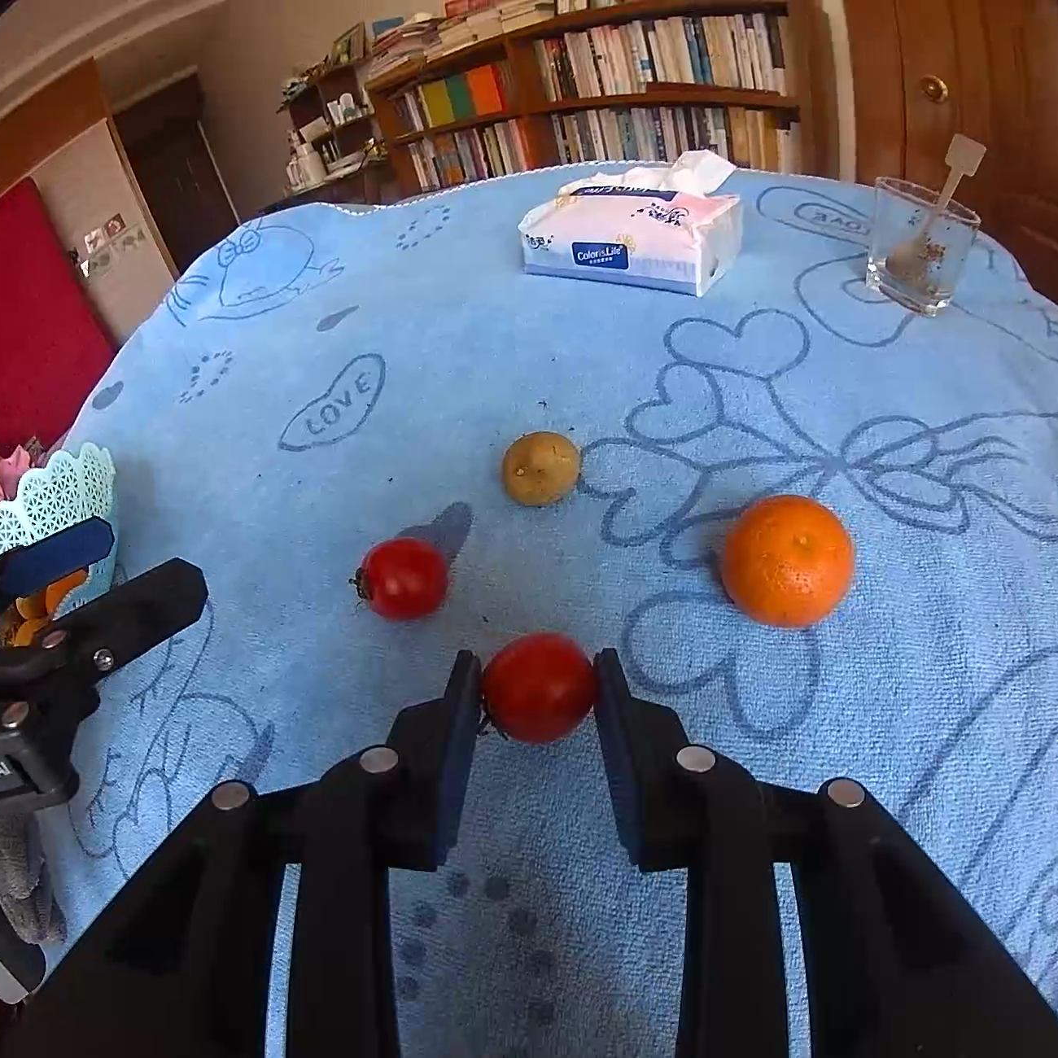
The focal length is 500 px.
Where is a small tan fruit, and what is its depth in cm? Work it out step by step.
Position in the image: (539, 468)
Edges: (501, 468), (579, 468)
Apparent span = 579 - 501 = 78 px
Real span ≈ 2.8 cm
Distance from the camera = focal length · real span / apparent span = 500 · 2.8 / 78 = 17.9 cm
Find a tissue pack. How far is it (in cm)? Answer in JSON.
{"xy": [606, 229], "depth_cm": 25.2}
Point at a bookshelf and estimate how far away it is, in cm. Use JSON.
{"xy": [525, 111], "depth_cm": 109.0}
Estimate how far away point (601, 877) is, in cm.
10.7
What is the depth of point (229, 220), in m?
3.812
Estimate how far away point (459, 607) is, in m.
0.167
